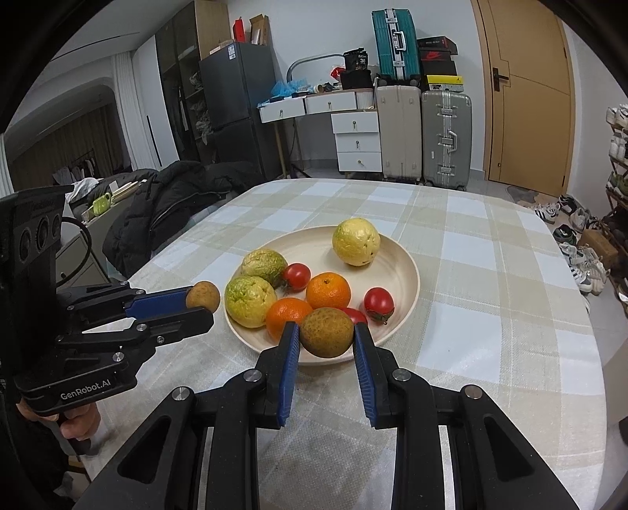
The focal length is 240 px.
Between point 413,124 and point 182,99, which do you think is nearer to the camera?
point 413,124

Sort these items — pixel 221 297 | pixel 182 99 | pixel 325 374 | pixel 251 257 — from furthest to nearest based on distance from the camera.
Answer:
pixel 182 99 → pixel 221 297 → pixel 251 257 → pixel 325 374

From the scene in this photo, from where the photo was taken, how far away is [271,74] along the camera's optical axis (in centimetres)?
215.3

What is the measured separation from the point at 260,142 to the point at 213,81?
1.049 metres

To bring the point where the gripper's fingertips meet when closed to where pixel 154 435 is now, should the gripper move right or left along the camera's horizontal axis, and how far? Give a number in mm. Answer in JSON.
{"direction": "left", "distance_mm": 52}

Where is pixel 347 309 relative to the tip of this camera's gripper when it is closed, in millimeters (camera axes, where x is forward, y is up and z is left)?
(70, 4, -18)

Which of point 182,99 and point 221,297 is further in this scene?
point 182,99

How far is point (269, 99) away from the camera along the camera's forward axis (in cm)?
227.6

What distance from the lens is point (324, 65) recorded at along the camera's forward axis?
2.047 meters

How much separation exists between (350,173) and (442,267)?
2.455 m

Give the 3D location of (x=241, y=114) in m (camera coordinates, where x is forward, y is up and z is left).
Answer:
(2.145, 1.733, 0.928)

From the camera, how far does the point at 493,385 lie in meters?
0.145

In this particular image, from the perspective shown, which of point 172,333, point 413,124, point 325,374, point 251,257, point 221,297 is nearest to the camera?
point 172,333

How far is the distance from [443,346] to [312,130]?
9.904 feet

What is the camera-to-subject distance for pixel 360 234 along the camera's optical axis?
0.255 metres

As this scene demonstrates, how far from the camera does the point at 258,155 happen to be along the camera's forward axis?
2447 mm

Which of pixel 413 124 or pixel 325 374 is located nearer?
pixel 325 374

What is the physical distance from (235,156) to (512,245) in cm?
294.7

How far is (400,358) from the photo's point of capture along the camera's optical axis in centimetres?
18.6

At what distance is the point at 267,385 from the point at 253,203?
20.54 inches

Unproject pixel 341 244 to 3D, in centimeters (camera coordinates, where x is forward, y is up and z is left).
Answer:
(26.2, 2.8, -1.8)

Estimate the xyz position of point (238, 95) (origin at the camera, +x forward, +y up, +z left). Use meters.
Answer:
(1.995, 1.908, 0.944)

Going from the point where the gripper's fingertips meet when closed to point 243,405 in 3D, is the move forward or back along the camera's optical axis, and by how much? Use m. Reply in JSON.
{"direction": "back", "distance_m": 0.068}

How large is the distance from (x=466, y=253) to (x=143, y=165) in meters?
3.991

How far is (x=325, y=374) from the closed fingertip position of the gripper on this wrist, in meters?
0.074

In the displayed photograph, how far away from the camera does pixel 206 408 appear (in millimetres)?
63

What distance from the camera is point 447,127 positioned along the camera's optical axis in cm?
182.6
